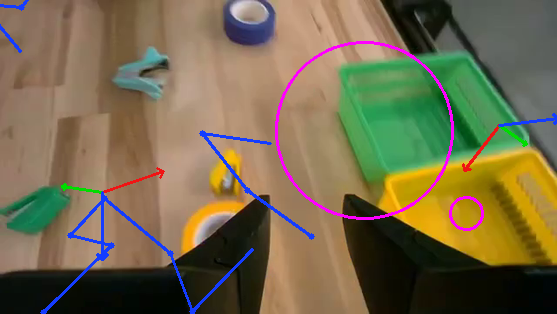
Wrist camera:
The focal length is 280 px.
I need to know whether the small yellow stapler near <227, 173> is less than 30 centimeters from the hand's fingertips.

Yes.

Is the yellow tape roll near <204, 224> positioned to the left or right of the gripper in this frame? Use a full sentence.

In this image, the yellow tape roll near <204, 224> sits on the gripper's left.

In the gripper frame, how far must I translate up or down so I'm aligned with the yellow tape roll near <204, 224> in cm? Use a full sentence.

On the wrist cam picture, the yellow tape roll near <204, 224> is away from where the fingers aim, vertically, by 7 centimeters down.

